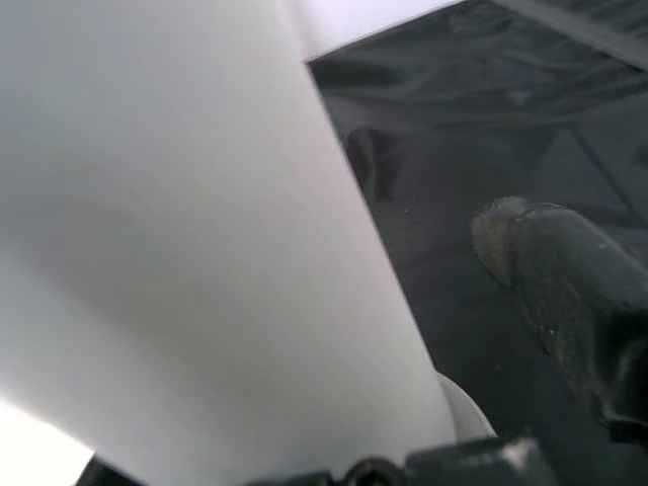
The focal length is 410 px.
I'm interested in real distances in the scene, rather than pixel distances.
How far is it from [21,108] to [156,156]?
1.6 cm

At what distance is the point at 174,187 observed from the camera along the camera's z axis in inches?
2.10

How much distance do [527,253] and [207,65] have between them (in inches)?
2.55

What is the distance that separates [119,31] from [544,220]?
7.4 cm

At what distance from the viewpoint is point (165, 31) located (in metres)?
0.062

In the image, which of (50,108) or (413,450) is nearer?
(50,108)

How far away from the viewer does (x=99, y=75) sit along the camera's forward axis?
53mm

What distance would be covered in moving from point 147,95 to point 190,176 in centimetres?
1.3

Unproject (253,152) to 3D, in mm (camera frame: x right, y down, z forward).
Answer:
(-11, -14, 65)

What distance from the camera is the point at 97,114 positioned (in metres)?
0.052

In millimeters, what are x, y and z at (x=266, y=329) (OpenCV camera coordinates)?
(-8, 13, 57)

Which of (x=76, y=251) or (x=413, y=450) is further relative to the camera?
(x=413, y=450)

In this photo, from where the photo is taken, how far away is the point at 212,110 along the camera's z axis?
64 millimetres

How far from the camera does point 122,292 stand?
5.1cm

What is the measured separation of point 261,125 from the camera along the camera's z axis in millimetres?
69

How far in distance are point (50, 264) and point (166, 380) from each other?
0.067ft

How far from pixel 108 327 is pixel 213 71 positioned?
45 millimetres

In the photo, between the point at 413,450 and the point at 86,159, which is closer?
the point at 86,159

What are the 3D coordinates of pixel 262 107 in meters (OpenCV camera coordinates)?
(-0.011, -0.024, 0.075)

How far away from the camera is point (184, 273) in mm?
53

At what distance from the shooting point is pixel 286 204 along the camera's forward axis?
64 millimetres
